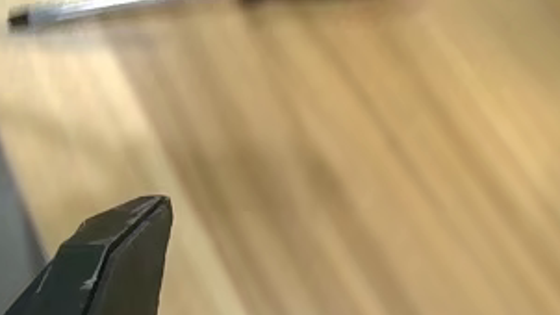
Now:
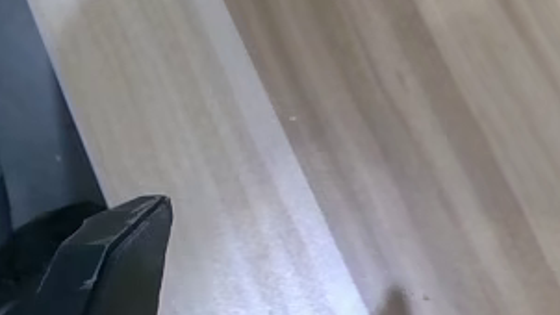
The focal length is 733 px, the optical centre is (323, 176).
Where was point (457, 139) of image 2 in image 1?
[361, 260]
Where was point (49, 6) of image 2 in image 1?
[31, 176]
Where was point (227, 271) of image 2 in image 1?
out of view
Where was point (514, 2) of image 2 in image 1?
[403, 149]
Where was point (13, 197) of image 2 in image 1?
out of view
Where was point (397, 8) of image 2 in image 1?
[309, 160]
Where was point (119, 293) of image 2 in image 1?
on the gripper
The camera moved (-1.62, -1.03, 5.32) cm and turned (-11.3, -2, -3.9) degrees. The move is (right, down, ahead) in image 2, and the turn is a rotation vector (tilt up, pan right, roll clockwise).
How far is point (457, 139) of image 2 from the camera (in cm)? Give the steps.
In image 1: (361, 260)
Lens distortion: small
Corrected for the turn = (361, 260) rotated by (11.3, 2, 3.9) degrees = (386, 118)
Disparity in x = 386 - 457 = -71 px
Pixels from centre = 386 - 323 = 63 px
Depth = (focal length * move right - pixels from centre * move ahead) / disparity = (733 * (-1.62) - 63 * 5.32) / (-71) = (-1187.46 - 335.16) / (-71) = -1522.62 / (-71) = 21.4 cm
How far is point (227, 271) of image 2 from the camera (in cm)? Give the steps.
In image 1: out of view, so can't triangulate
Depth by eye ≈ 19.0 cm
